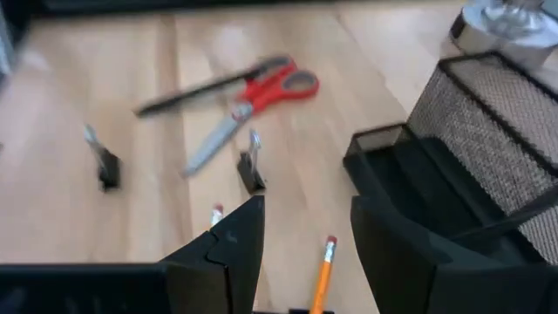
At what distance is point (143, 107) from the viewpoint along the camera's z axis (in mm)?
286

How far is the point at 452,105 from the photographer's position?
19.3 centimetres

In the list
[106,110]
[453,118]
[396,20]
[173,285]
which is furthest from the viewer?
[396,20]

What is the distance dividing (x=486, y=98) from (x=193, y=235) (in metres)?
0.243

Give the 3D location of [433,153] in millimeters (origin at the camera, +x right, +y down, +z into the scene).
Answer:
(119, -4, 218)

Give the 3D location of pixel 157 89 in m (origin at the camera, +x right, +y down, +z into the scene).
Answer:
(-0.135, -0.076, 0.309)

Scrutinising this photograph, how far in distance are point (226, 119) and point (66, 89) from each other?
182 mm

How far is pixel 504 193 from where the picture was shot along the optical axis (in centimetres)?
17.6

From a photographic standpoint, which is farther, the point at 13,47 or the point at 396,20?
the point at 396,20

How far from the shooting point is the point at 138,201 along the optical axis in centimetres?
22.7

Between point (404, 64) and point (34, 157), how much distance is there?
0.414m

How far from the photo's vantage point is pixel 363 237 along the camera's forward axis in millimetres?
93

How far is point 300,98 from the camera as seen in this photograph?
0.311 metres

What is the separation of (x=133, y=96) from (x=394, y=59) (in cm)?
31.9

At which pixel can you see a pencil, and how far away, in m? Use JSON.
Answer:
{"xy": [323, 279], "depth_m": 0.196}

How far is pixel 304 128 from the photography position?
284mm

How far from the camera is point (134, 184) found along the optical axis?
0.236 metres
